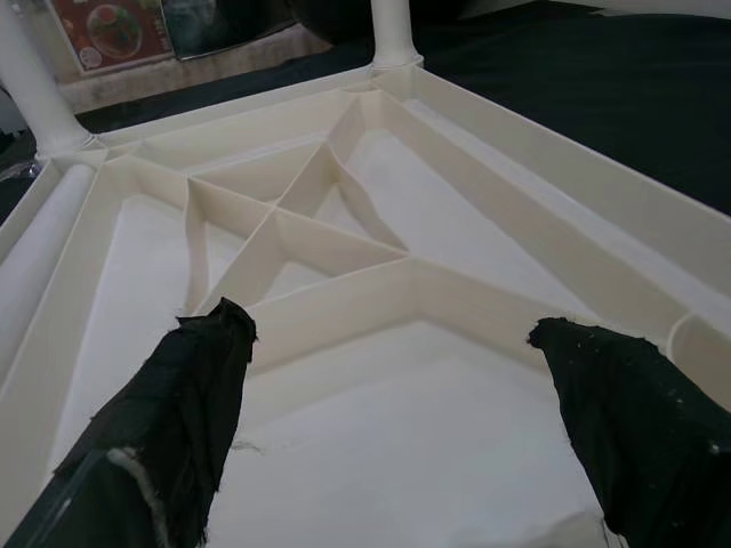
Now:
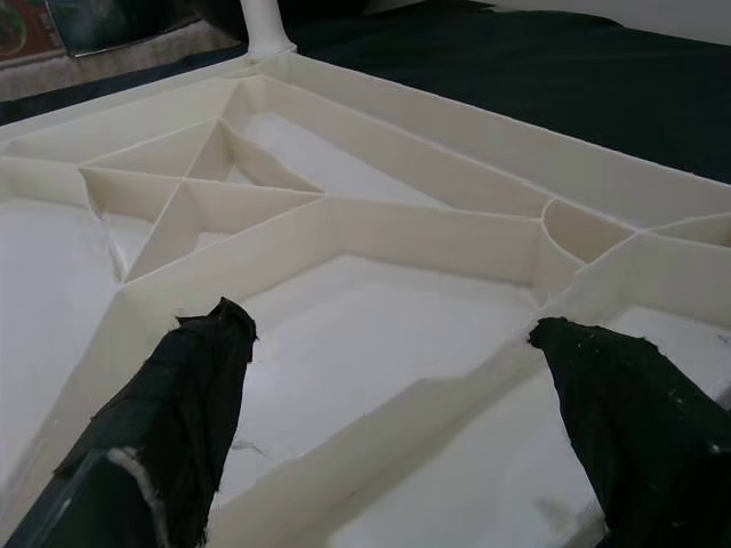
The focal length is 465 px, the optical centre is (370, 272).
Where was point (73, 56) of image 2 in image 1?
[180, 59]
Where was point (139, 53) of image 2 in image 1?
[238, 56]
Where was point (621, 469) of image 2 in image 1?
on the gripper
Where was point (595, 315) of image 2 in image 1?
out of view
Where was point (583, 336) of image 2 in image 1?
on the gripper
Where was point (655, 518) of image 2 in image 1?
on the gripper
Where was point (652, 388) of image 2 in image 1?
on the gripper
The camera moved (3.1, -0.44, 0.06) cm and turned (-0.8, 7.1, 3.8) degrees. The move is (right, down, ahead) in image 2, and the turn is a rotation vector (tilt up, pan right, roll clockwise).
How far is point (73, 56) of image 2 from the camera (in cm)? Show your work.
In image 1: (180, 59)
Lens distortion: small
Corrected for the turn = (180, 59) rotated by (0.8, -7.1, -3.8) degrees = (92, 53)
Parallax in x = 92 - 73 = 19 px
Pixels from centre = 92 - 370 = -278 px
Depth = (focal length * move right - pixels from centre * move ahead) / parallax = (465 * 3.1 - (-278) * 0.06) / 19 = (1441.5 - (-16.68)) / 19 = 1458.18 / 19 = 76.7 cm
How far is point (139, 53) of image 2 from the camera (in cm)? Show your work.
In image 1: (238, 56)
Lens distortion: small
Corrected for the turn = (238, 56) rotated by (0.8, -7.1, -3.8) degrees = (157, 49)
Parallax in x = 157 - 139 = 18 px
Pixels from centre = 157 - 370 = -213 px
Depth = (focal length * move right - pixels from centre * move ahead) / parallax = (465 * 3.1 - (-213) * 0.06) / 18 = (1441.5 - (-12.78)) / 18 = 1454.28 / 18 = 80.8 cm
